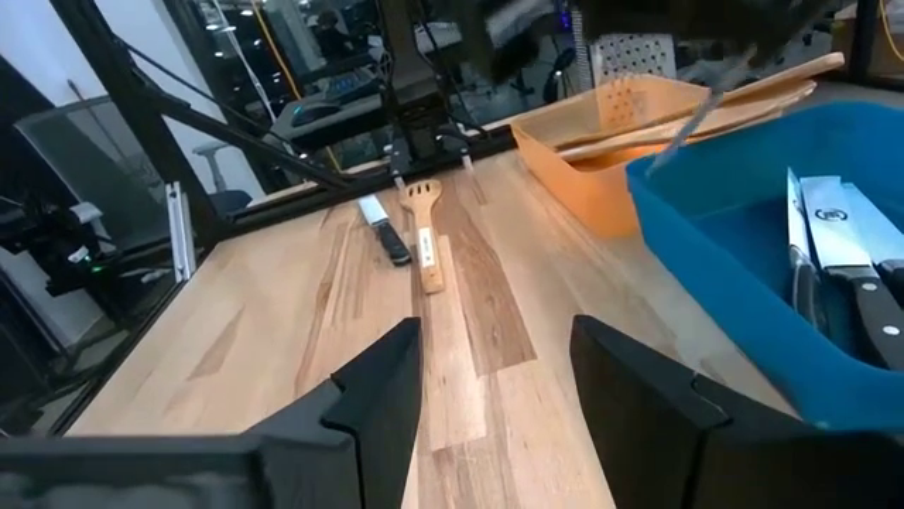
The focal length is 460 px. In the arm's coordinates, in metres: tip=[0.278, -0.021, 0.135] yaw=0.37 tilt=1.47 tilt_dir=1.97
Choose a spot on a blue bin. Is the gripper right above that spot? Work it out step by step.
Blue bin: at (848, 255)
Where the gripper would land: below the image
Gap right in the image: about 0.207 m
Gap up in the image: about 0.172 m
Image right, in the arm's axes = (cos(yaw), sin(yaw)) = (cos(0.37), sin(0.37)) = (0.932, 0.362)
Image up, in the arm's axes = (-sin(yaw), cos(yaw)) = (-0.362, 0.932)
Move = gap right * image right + gap up * image up = 0.207 * (0.932, 0.362) + 0.172 * (-0.362, 0.932) = (0.131, 0.235) m
Target = tip + move = (0.278, -0.021) + (0.131, 0.235) = (0.409, 0.214) m
Length of the move = sqrt(0.131^2 + 0.235^2) = 0.269 m
Lined up (within 0.02 m)? 0.269 >= 0.02, so no
